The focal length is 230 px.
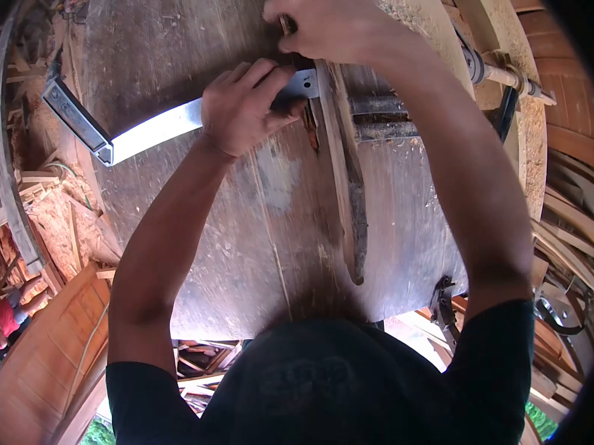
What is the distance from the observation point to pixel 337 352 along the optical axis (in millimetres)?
245

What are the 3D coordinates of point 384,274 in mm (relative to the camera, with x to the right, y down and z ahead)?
(150, 86, 362)

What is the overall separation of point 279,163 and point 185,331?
1.288 feet

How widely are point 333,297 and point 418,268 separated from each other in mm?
164

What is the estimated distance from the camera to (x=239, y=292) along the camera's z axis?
36.2 centimetres

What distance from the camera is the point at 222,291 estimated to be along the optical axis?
0.363m

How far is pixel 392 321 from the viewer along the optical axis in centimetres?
167.6

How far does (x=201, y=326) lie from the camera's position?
1.299 ft

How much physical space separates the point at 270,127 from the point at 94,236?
1.909 m

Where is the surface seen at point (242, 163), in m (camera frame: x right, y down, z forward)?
(-0.072, -0.080, 0.293)

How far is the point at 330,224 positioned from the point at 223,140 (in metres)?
0.185

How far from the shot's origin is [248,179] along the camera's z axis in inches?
11.89

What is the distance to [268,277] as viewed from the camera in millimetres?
355

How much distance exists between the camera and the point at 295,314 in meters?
0.385

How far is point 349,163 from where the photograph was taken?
0.208 m

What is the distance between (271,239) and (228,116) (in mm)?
184

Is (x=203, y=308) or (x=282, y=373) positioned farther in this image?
(x=203, y=308)

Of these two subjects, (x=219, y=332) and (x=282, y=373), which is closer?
(x=282, y=373)

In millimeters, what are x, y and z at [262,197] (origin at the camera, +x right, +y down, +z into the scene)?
(-48, -34, 311)

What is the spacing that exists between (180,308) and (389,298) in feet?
1.306
